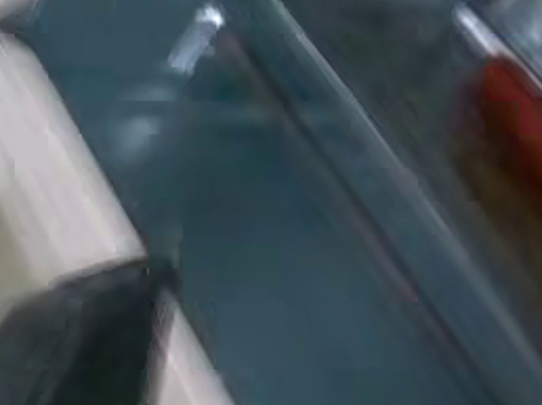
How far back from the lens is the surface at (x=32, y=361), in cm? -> 7.6 cm, roughly.
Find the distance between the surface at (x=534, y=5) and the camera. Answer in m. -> I'd say 0.366 m.
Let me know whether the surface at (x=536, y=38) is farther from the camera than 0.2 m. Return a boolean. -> true
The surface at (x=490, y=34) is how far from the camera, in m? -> That's 0.372 m.
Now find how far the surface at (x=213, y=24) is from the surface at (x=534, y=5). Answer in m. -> Roughly 0.158 m.
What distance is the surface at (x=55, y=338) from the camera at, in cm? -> It's 7.9 cm away.
